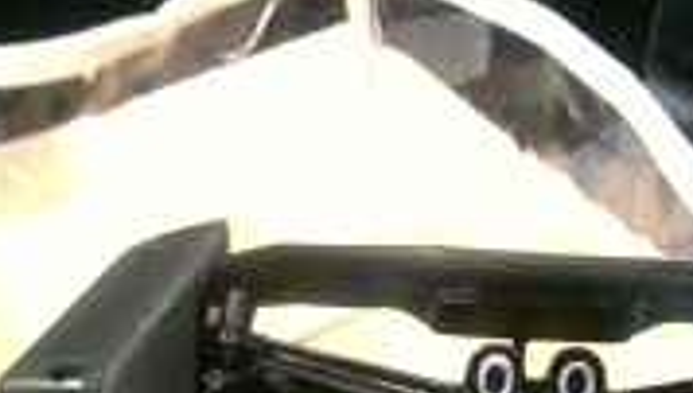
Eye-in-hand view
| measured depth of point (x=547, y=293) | 9.1 centimeters |
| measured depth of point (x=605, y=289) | 9.0 centimeters |
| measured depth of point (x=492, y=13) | 28.9 centimeters |
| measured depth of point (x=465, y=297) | 9.2 centimeters |
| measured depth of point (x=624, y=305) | 9.0 centimeters |
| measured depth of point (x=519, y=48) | 29.6 centimeters |
